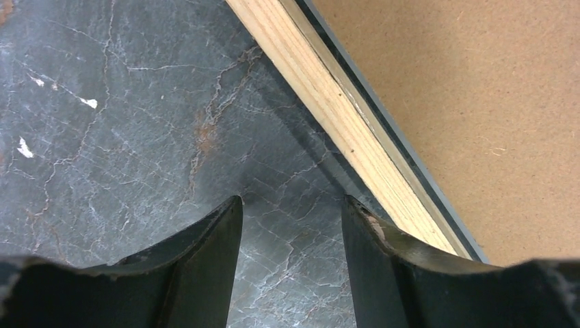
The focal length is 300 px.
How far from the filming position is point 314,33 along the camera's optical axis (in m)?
0.11

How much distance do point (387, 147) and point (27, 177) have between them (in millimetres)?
184

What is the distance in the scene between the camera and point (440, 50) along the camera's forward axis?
0.12 meters

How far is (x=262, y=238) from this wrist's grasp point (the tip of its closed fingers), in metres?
0.03

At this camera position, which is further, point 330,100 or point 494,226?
point 494,226

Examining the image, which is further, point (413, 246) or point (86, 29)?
point (86, 29)

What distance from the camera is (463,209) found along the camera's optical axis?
0.489 feet

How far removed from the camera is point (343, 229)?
14.5 centimetres

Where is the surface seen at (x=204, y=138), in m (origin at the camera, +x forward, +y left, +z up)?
(0.143, 0.043, 0.013)

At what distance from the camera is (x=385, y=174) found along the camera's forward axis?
0.404 feet

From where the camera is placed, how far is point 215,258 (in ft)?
0.32

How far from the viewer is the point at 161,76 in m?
0.13

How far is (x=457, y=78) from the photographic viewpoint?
0.13 meters

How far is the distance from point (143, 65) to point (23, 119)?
7.0 centimetres

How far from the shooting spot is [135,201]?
158mm

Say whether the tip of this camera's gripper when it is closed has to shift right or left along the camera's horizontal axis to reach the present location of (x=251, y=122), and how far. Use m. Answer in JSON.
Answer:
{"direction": "left", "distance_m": 0.018}

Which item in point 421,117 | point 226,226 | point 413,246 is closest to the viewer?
point 413,246

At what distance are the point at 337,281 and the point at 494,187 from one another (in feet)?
0.32

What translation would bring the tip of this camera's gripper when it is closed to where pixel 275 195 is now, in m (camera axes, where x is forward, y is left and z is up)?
(0.003, 0.008, 0.003)

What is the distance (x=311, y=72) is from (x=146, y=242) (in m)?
0.13

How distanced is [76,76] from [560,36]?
8.22 inches

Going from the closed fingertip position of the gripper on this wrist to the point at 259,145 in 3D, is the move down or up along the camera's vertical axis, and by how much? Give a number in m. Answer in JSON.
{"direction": "up", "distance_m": 0.028}

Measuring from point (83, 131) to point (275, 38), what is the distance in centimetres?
10.9

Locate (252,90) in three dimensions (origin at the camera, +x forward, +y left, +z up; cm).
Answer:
(13.3, 1.9, 3.4)

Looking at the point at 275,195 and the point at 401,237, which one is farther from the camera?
the point at 275,195

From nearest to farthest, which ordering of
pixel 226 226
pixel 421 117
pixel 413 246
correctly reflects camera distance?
pixel 413 246 → pixel 226 226 → pixel 421 117

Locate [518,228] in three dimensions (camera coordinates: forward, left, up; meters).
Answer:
(0.151, -0.116, -0.033)
